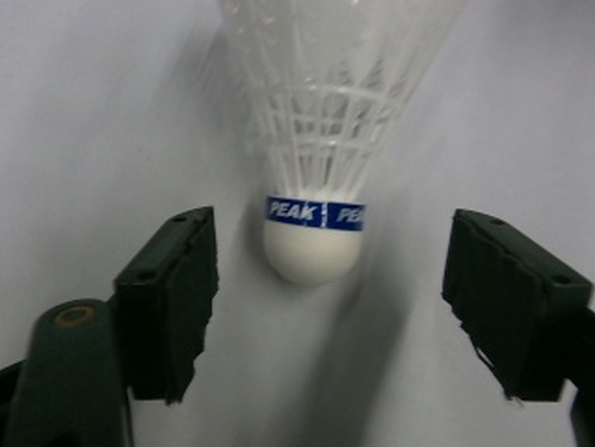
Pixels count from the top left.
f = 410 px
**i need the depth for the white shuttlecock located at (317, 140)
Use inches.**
3.7 in

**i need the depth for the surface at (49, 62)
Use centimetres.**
12.4 cm

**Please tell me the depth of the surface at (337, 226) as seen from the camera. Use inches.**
3.9 in

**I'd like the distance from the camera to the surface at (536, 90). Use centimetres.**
14.1 cm

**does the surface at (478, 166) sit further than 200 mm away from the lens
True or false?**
false

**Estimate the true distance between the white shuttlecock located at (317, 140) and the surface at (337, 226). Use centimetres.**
2.1 cm

